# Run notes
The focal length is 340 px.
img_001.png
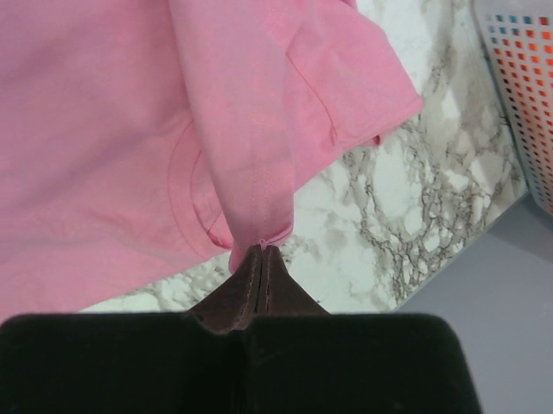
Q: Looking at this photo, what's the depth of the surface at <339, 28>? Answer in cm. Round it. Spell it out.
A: twenty-four centimetres
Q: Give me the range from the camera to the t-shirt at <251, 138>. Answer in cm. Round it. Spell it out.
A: twenty-one centimetres
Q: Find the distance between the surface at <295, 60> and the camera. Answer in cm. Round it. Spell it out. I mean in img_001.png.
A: twenty-four centimetres
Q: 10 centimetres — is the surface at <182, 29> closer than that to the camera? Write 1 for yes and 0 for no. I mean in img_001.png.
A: 0
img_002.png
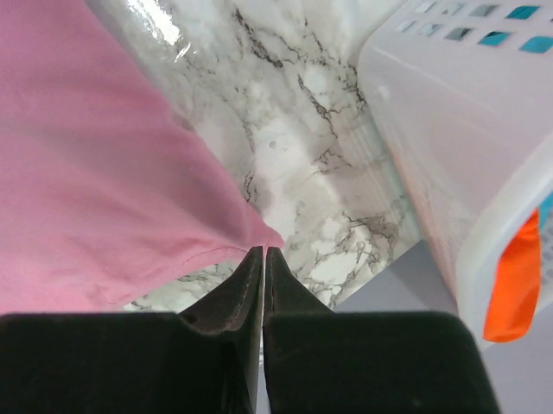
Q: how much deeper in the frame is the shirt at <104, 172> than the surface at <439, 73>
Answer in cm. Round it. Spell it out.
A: three centimetres
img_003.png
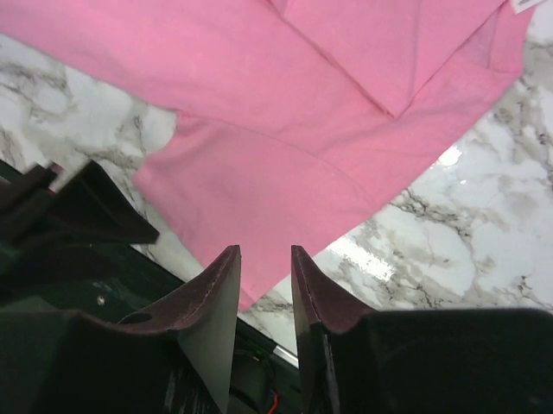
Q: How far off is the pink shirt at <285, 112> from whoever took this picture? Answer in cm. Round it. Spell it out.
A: thirty-one centimetres
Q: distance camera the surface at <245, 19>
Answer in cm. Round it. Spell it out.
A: thirty centimetres
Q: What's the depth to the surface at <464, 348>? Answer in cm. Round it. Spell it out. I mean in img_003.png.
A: three centimetres
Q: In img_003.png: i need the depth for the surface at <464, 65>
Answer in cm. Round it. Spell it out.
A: twenty-eight centimetres
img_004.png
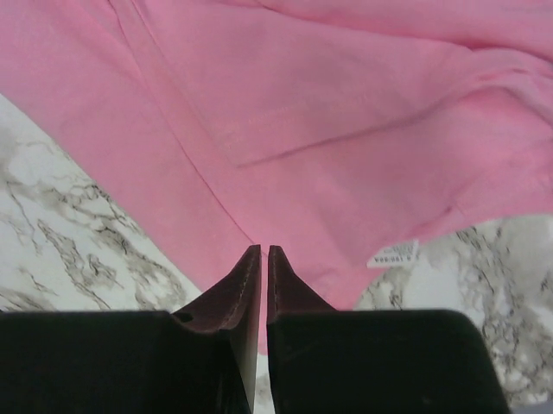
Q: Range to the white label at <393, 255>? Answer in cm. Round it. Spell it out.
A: twenty-two centimetres
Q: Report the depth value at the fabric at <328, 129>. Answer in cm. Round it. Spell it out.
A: eighteen centimetres
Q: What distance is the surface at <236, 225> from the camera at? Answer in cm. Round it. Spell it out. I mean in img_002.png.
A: seventeen centimetres
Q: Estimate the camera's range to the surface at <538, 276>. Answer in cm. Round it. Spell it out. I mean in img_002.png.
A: twenty-five centimetres
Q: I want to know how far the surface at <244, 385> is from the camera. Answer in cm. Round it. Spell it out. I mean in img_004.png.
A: seven centimetres
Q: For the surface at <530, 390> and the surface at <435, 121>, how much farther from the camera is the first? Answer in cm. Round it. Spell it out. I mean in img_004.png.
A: ten centimetres
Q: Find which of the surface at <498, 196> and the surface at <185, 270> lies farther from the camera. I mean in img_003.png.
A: the surface at <185, 270>
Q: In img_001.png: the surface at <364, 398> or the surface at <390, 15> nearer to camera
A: the surface at <364, 398>
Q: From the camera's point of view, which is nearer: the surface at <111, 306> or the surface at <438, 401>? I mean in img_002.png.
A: the surface at <438, 401>
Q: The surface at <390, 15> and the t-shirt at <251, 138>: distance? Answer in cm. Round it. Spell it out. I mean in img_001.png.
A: sixteen centimetres
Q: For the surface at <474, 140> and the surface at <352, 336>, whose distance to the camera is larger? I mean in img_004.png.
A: the surface at <474, 140>
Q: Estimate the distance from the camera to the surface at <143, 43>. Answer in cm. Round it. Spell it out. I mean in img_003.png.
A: thirty-two centimetres
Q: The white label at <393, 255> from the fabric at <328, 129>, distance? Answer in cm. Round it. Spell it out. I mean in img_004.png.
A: ten centimetres
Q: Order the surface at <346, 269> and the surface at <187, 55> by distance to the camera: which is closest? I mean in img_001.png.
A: the surface at <187, 55>
